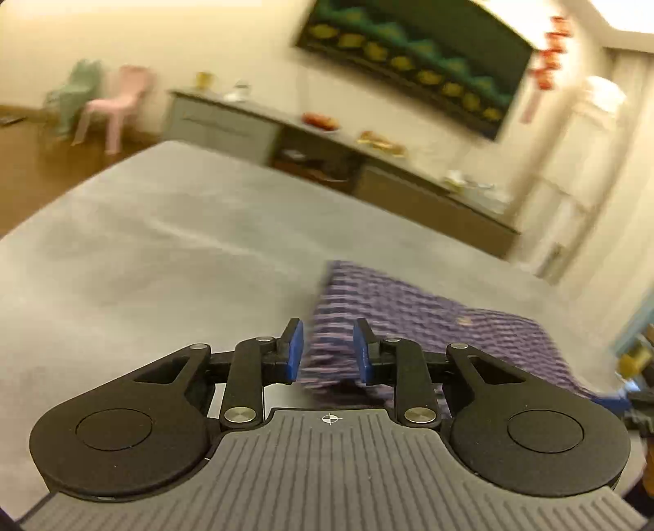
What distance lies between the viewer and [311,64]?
5.166 ft

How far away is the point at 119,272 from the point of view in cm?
22.4

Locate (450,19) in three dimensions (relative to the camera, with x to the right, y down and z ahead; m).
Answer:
(0.715, -1.472, 1.313)

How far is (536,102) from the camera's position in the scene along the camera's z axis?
1.677 meters

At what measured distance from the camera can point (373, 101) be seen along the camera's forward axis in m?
1.711

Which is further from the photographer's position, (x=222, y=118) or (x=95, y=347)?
(x=222, y=118)

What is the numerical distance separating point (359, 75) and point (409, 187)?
0.775 metres

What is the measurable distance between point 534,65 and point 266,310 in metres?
2.495

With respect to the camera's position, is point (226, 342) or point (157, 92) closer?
point (226, 342)

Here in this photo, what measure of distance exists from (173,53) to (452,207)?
6.763 feet

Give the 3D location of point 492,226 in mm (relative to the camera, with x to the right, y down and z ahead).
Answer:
(1041, -224, 1787)

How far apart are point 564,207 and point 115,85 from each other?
10.853 ft

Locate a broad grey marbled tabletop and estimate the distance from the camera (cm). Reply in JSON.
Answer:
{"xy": [155, 262], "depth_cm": 25.9}

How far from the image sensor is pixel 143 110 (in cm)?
162.4

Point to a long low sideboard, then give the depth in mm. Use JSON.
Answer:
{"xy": [229, 127], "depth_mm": 1441}

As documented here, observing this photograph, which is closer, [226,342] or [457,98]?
[226,342]

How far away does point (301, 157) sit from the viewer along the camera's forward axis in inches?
65.53

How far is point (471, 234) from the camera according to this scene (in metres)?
1.814

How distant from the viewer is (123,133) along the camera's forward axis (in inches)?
65.79

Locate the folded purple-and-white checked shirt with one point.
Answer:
(429, 323)

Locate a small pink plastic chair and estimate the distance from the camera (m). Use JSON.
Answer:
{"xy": [118, 106], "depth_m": 1.375}
